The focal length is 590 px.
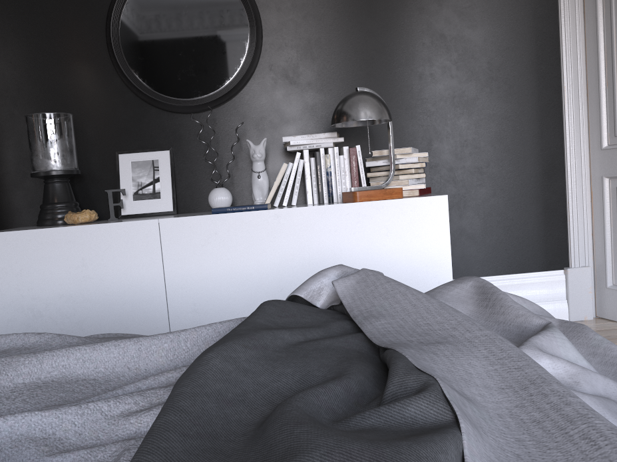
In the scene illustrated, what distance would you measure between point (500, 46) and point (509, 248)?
1248mm

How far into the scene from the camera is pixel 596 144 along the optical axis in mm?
3645

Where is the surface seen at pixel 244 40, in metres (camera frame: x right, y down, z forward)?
(-0.38, -1.14, 3.53)

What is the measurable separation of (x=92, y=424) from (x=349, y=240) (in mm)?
2257

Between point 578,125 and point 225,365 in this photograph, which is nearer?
point 225,365

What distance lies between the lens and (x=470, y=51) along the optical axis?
3630 mm

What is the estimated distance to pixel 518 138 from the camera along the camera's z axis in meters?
3.68

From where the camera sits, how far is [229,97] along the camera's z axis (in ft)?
11.6

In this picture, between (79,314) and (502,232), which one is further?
(502,232)

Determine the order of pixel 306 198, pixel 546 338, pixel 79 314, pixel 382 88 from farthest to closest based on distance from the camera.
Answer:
pixel 382 88 > pixel 306 198 > pixel 79 314 > pixel 546 338

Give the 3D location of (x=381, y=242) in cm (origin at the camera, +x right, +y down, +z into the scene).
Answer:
(37, 6, 302)

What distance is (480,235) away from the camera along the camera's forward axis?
372 centimetres

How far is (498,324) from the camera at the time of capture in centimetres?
123

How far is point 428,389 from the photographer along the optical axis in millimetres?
679

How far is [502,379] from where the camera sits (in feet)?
2.69

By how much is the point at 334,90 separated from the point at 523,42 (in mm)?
1197

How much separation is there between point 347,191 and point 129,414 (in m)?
2.57

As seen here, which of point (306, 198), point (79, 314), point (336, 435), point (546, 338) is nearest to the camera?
point (336, 435)

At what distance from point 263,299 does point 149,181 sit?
43.2 inches

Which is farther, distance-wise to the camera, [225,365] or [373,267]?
[373,267]

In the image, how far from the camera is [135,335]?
148 cm

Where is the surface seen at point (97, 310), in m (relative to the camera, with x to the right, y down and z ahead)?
(-1.07, 0.40, 2.98)

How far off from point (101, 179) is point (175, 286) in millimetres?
1015
